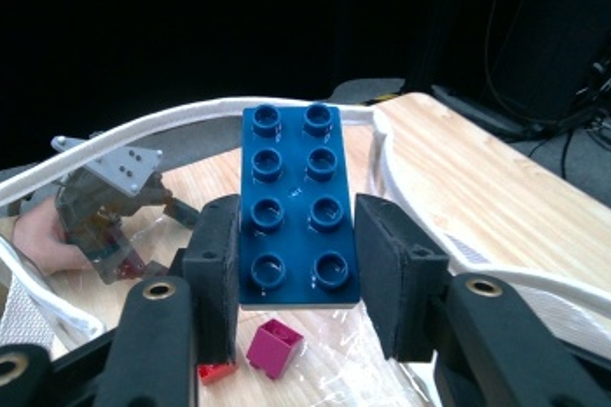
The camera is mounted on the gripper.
* **the magenta brick seen at (x=271, y=344)_width (cm):** 3.5
* **farther one between the magenta brick seen at (x=271, y=344) and the blue studded brick seen at (x=297, y=201):** magenta brick
